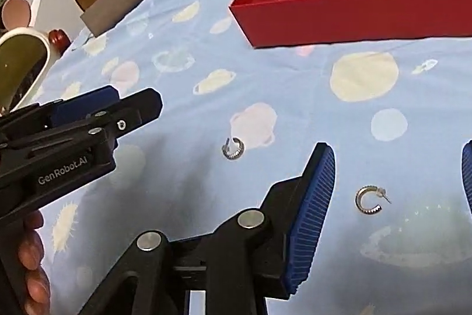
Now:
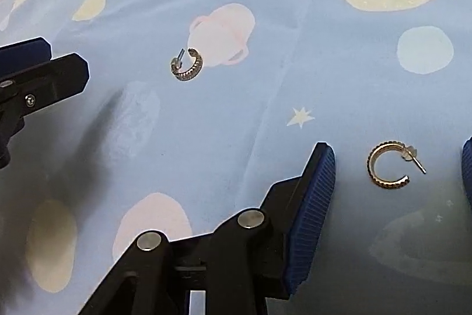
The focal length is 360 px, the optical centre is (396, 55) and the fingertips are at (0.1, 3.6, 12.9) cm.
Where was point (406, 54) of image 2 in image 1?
[377, 129]
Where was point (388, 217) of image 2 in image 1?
[370, 231]
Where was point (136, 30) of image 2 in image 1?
[189, 125]
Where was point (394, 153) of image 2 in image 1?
[372, 193]
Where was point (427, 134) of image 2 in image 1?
[391, 179]
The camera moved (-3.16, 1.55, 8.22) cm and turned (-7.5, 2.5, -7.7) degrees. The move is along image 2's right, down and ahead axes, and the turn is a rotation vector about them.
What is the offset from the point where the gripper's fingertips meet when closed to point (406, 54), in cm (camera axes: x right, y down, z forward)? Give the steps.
Same point in image 1: (377, 129)
Lens distortion: small
Without the rotation = (377, 129) rotated by (7.5, -2.5, 7.7) degrees = (355, 77)
Disparity in x = 355 - 406 = -51 px
Pixels from centre = 355 - 396 = -41 px
Depth = (focal length × move right - pixels from centre × move ahead) / disparity = (360 × (-3.16) - (-41) × 8.22) / (-51) = (-1137.6 - (-337.02)) / (-51) = -800.58 / (-51) = 15.7 cm
Right of the camera = (x - centre x) × depth / focal length = (406 - 396) × 15.7 / 360 = 0.4 cm
Down from the camera = (y - centre y) × depth / focal length = (54 - 55) × 15.7 / 360 = 0.0 cm
Offset = (right, down, depth) - fingertips = (0.4, 0.0, 15.7) - (0.1, 3.6, 12.9) = (0.3, -3.6, 2.8) cm
Would the fingertips close on that exact spot? no
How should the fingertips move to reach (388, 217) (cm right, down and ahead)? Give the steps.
Same point in image 1: (370, 231)
Lens distortion: too large to triangulate
Estimated depth ≈ 11.4 cm
Right of the camera ≈ -0.3 cm
Down from the camera ≈ 5.5 cm
Offset = (right, down, depth) - fingertips = (-0.3, 5.5, 11.4) - (0.1, 3.6, 12.9) = (-0.4, 1.9, -1.5) cm
Would the fingertips close on that exact spot? maybe
